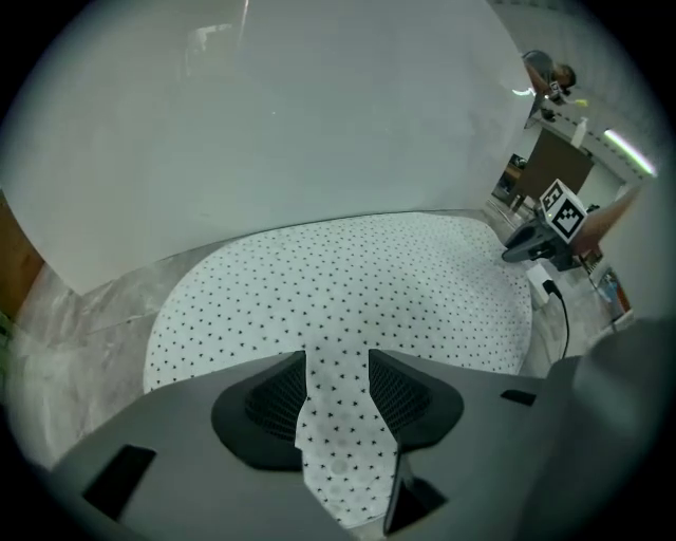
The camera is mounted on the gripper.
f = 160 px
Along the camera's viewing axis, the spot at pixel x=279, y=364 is 3 inches out.
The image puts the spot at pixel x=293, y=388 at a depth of 3 inches.
